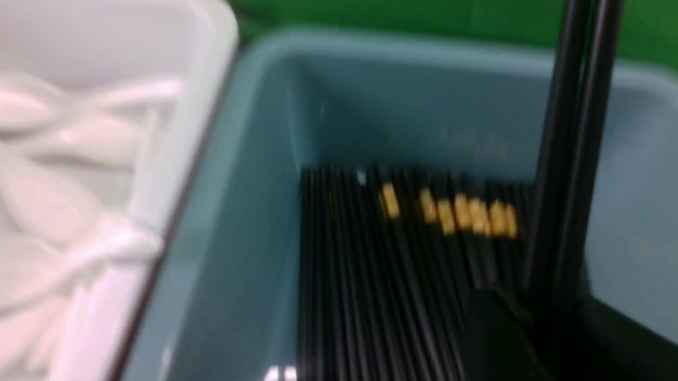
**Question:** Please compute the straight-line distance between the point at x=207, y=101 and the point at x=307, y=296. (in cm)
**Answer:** roughly 11.1 centimeters

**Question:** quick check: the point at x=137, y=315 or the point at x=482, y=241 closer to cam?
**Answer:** Should be the point at x=137, y=315.

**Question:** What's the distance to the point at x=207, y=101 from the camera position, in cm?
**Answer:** About 22.9 centimeters from the camera.

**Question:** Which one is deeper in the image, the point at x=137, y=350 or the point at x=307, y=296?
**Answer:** The more distant is the point at x=307, y=296.

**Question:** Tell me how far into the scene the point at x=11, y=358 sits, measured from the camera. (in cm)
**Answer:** Roughly 22.9 centimeters from the viewpoint.

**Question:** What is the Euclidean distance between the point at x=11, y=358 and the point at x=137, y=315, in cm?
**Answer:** It's about 10.4 centimeters.

